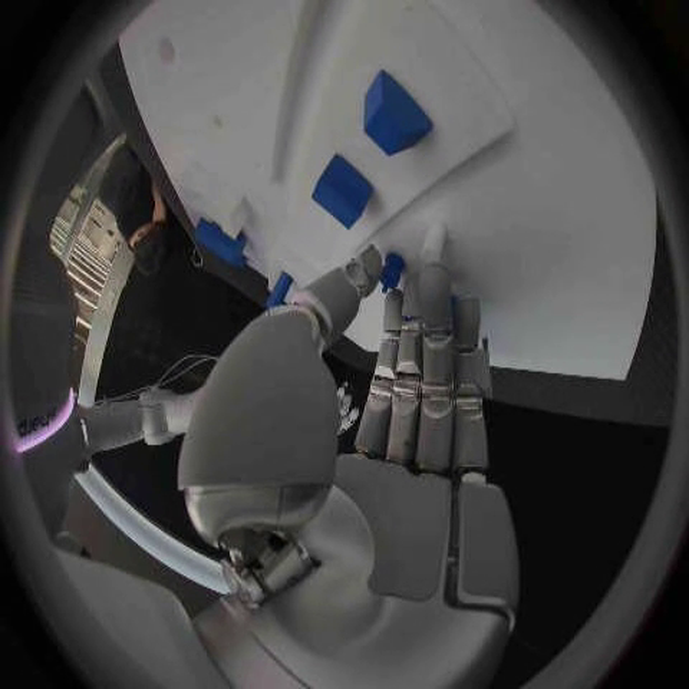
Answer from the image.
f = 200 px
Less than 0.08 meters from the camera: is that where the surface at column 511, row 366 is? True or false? False.
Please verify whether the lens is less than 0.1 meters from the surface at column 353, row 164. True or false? True.
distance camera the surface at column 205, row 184 0.122 meters.
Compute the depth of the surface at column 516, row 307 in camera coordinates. 0.095 meters.
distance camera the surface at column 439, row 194 0.071 meters.
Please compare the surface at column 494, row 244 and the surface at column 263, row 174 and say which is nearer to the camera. The surface at column 494, row 244.
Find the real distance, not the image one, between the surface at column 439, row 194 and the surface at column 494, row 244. 0.034 meters.
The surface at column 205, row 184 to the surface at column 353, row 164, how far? 0.146 meters.
